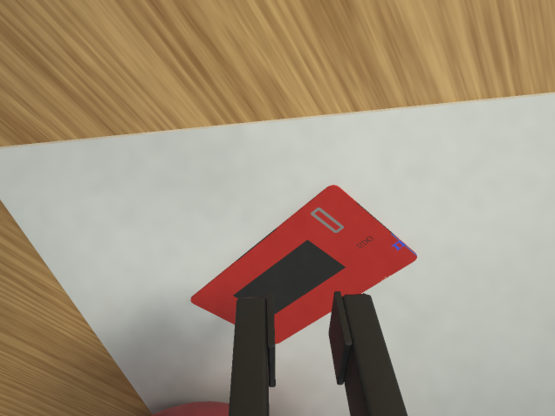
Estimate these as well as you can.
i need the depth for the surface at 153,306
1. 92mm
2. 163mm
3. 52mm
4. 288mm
2. 163mm
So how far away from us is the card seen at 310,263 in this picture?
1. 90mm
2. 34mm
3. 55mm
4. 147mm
4. 147mm
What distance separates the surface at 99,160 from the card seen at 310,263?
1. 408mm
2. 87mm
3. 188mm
2. 87mm
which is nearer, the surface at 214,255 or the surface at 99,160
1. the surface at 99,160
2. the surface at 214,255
1. the surface at 99,160
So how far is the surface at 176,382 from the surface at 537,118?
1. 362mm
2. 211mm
2. 211mm
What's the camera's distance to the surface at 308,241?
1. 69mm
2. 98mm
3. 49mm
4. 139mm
4. 139mm
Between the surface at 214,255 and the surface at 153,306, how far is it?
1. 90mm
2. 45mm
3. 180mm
2. 45mm
